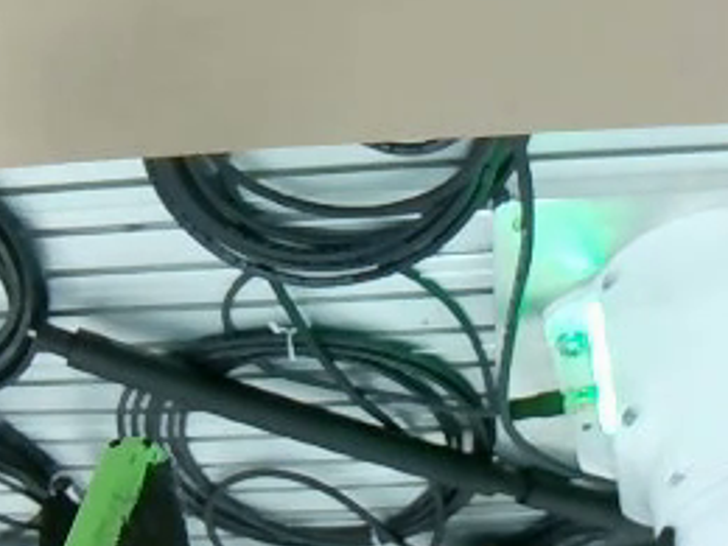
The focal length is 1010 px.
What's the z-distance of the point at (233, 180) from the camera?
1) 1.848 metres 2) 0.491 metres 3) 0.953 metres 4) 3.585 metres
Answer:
2)
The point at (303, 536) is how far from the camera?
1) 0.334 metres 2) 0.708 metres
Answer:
2)
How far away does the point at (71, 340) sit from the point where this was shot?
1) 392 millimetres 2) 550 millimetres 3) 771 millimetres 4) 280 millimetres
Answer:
2)
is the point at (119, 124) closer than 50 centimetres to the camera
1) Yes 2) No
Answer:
1)
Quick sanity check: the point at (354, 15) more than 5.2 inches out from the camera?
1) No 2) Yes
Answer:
2)
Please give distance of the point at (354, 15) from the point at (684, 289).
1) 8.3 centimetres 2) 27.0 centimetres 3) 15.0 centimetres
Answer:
2)
